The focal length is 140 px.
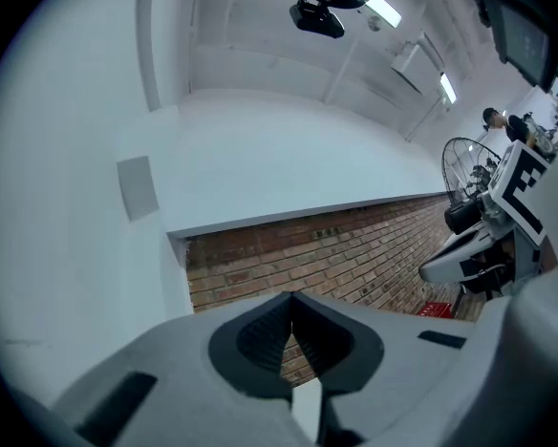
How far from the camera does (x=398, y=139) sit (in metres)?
2.048

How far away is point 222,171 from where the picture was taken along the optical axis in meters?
0.715

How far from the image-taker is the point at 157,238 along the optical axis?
0.461 metres

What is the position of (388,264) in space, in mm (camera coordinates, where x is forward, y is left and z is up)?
(863, -789, -301)

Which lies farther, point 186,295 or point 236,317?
point 186,295

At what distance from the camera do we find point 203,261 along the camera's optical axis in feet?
2.151

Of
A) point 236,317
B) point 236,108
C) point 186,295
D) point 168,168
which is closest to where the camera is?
point 236,317

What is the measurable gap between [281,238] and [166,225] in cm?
55.9

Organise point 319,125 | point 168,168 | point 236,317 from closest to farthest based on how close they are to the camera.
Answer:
point 236,317, point 168,168, point 319,125

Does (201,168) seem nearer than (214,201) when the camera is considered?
No

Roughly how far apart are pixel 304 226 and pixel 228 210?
447 millimetres

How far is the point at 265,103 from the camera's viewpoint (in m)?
1.229

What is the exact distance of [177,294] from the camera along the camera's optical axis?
486 mm

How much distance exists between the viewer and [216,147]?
30.92 inches

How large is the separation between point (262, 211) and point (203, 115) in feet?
3.283

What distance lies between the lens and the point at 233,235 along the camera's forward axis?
74.5 cm

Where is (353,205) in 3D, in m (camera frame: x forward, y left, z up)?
(0.888, -0.495, 0.119)

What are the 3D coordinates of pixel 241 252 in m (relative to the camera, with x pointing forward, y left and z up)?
(0.714, 0.191, -0.147)

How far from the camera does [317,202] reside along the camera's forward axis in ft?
2.513

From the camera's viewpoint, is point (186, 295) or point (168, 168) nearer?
point (186, 295)

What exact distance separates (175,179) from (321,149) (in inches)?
39.54

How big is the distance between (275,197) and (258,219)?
0.471ft

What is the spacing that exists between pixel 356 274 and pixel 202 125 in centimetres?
144.9
